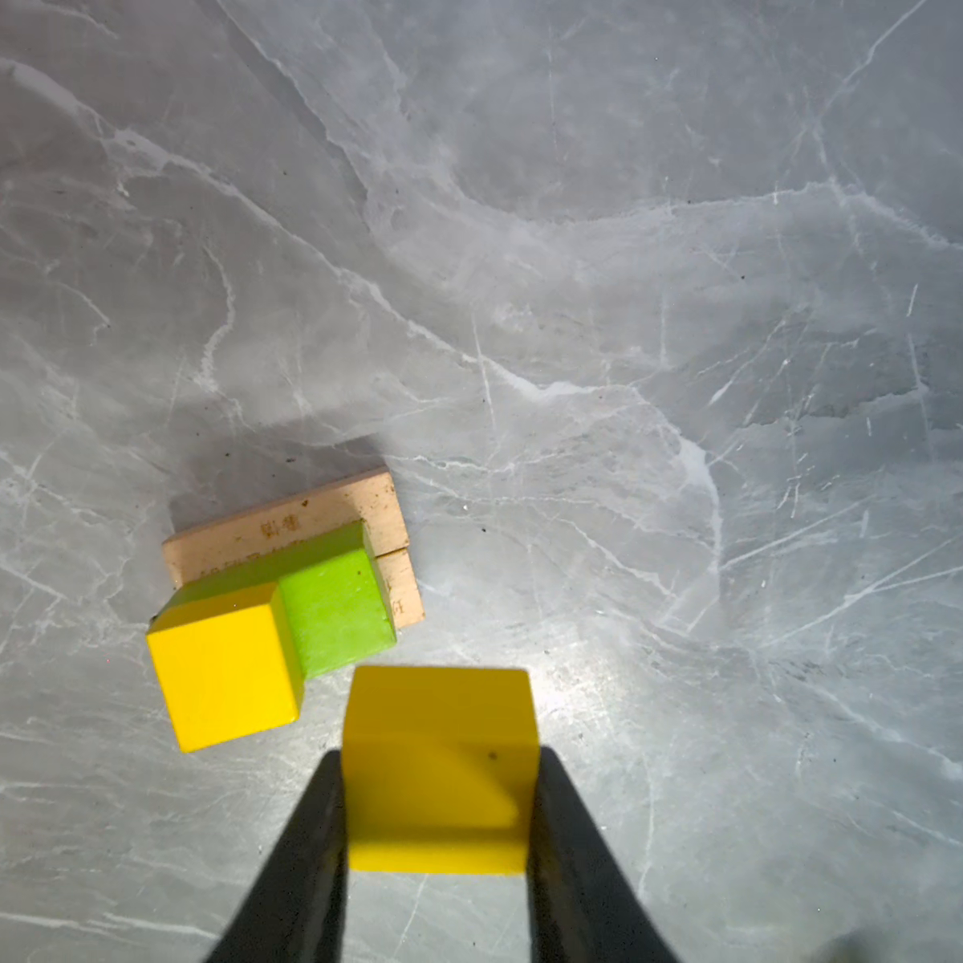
Operator: What does the yellow cube at x=439, y=744 measure across, in m? Round it.
Robot: I'd say 0.03 meters.
Operator: What depth would a depth sensor at the camera report for the yellow cube at x=439, y=744, in m? Round it.
Robot: It's 0.08 meters away.
